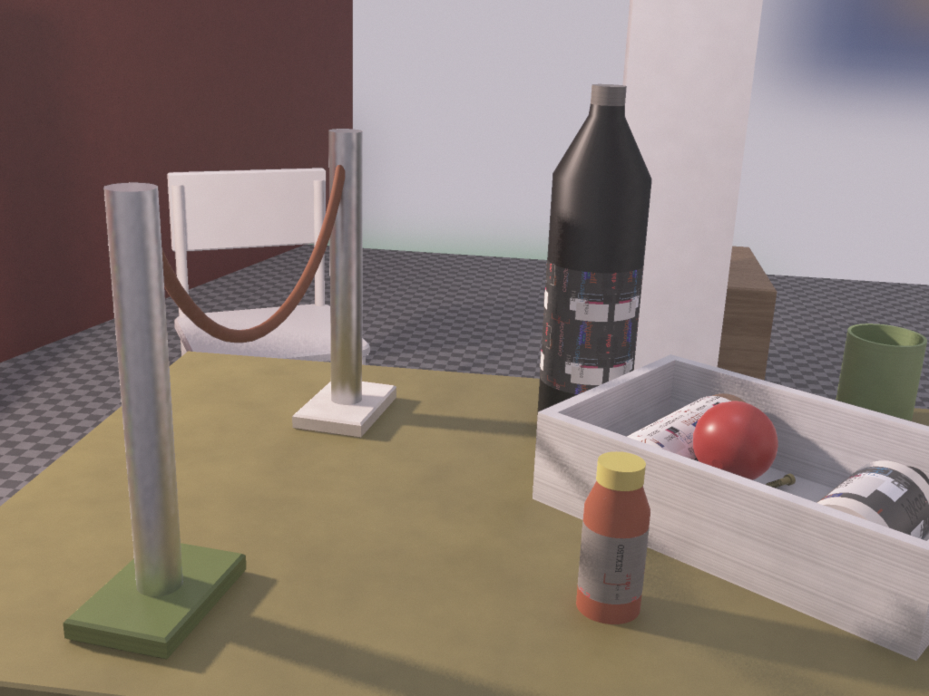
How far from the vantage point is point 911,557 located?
607 millimetres

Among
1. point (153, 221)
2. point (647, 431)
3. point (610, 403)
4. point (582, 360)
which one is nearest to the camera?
point (153, 221)

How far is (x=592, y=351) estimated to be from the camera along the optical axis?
901mm

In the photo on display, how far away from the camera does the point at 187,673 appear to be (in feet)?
1.911

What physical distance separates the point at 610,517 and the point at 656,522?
0.390 ft

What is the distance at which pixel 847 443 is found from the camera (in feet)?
2.682

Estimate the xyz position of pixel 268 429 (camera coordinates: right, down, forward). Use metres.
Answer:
(-0.179, 0.074, 0.916)

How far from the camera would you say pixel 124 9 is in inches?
156.36

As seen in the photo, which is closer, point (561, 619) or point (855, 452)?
point (561, 619)

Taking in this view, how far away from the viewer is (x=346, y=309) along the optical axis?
0.908 m

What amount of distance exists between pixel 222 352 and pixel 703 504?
1.940 meters

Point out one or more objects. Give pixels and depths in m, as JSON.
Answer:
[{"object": "bolt", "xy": [782, 481], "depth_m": 0.829}]

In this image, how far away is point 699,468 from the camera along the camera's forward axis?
0.694m

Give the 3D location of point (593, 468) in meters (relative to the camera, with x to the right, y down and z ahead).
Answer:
(0.097, 0.091, 0.756)

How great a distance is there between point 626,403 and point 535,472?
11.7cm

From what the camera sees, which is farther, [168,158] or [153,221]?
[168,158]

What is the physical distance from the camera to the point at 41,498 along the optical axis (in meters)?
0.776

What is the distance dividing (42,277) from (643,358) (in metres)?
2.509
